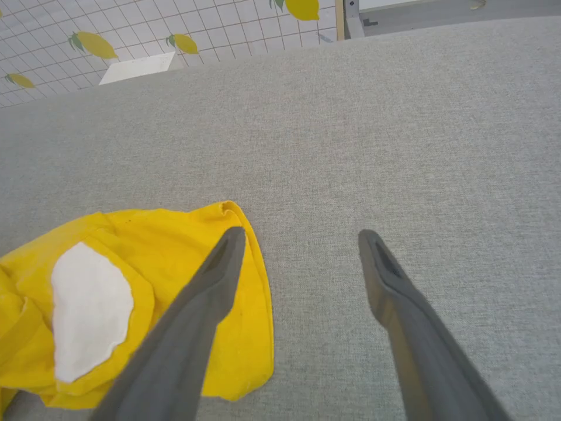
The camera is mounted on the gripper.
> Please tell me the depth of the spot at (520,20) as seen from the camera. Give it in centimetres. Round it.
29 cm
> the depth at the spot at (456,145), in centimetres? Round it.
21 cm
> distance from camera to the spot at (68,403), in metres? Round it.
0.15 m
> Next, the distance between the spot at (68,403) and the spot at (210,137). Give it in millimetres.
208 mm
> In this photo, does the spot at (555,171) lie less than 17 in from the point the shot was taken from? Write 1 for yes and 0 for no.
1
